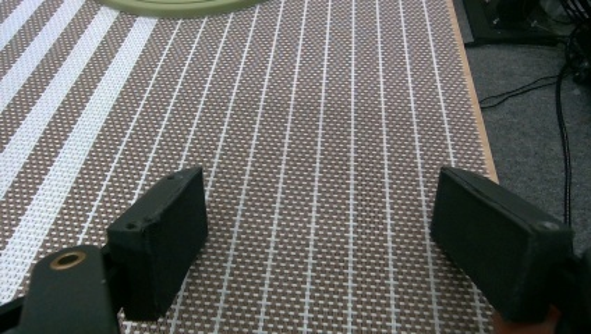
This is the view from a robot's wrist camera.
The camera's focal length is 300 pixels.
What is the depth value of the point at (x=524, y=29)?
116 cm
Give the pixel coordinates of the weave. Write 'null' for anything that's not in the picture.
(x=317, y=235)
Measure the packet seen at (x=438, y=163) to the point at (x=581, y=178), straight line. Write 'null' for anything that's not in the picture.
null
